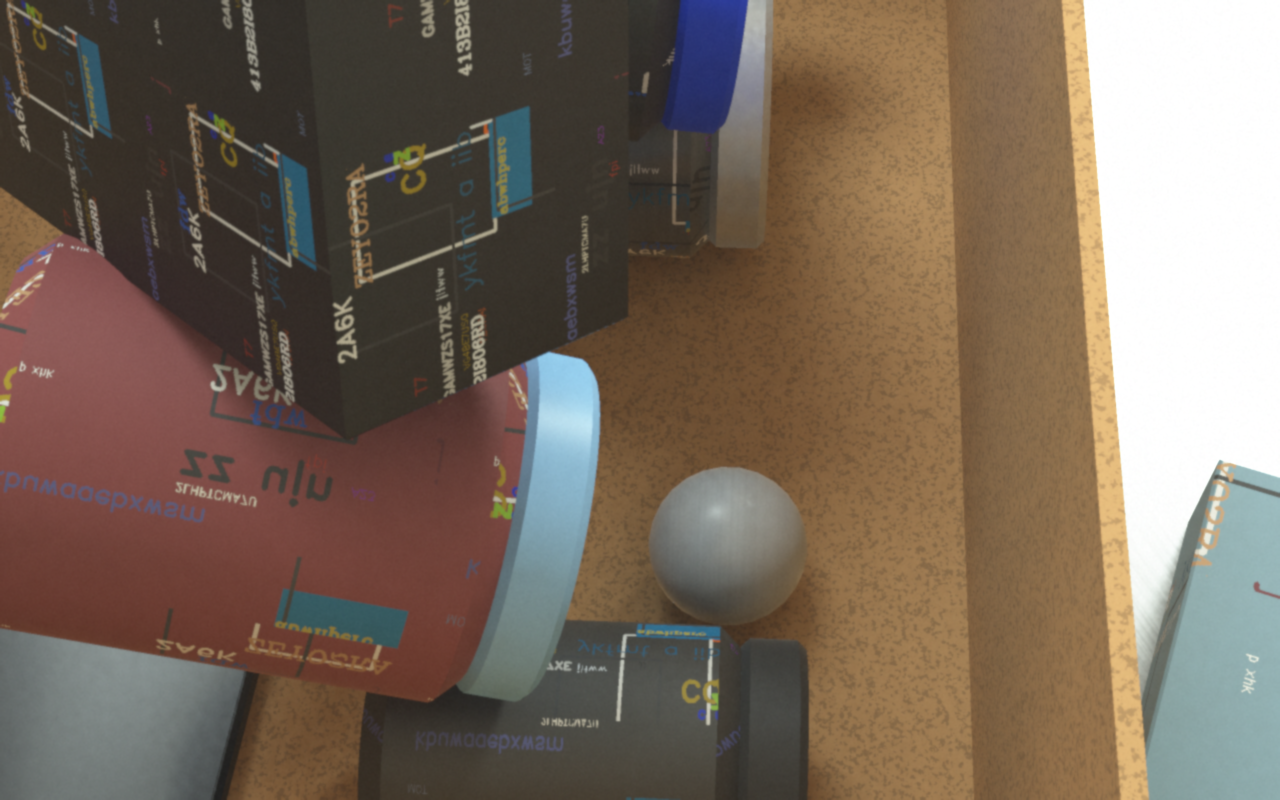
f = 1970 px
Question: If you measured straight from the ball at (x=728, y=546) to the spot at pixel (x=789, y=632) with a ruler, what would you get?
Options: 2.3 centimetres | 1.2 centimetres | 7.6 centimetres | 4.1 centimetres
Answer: 4.1 centimetres

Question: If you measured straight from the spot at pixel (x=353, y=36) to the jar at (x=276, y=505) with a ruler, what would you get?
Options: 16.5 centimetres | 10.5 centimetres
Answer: 10.5 centimetres

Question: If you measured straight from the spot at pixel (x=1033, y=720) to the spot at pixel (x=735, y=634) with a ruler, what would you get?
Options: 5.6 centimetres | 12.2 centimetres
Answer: 12.2 centimetres

